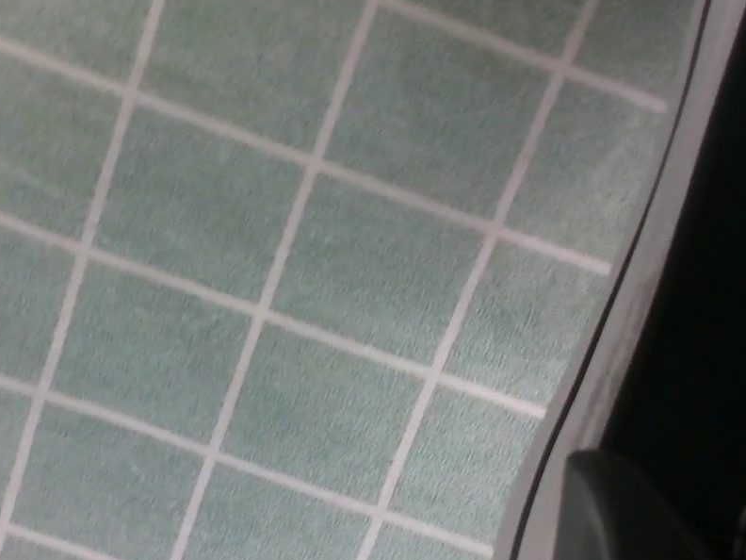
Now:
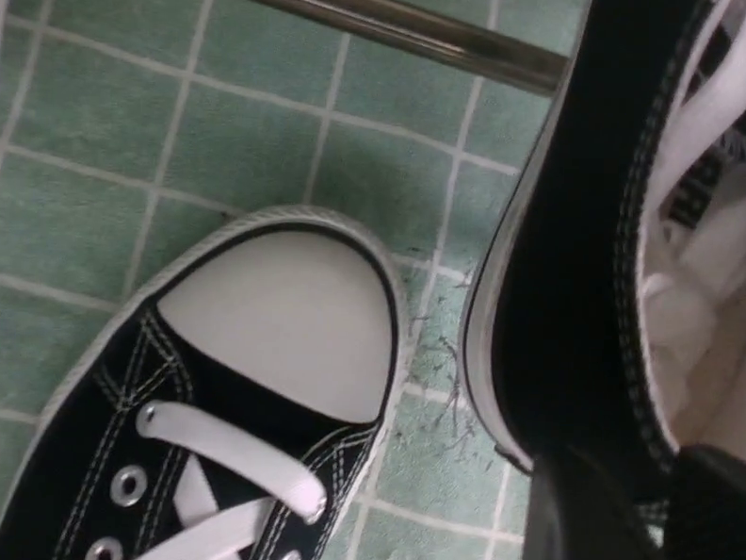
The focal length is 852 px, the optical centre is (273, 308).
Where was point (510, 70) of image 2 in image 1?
out of view
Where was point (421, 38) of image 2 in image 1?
out of view
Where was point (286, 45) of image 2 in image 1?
out of view
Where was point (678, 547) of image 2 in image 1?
on the gripper
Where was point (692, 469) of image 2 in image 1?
on the gripper
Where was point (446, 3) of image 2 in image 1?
out of view
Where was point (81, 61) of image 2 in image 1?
out of view
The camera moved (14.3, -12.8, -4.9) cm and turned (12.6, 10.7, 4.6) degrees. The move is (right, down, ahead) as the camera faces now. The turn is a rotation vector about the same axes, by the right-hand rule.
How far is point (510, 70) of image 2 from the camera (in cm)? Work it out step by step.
Match in image 1: out of view, so can't triangulate
Depth: about 26.7 cm
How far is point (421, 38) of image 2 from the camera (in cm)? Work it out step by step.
Match in image 1: out of view, so can't triangulate
Depth: about 27.0 cm
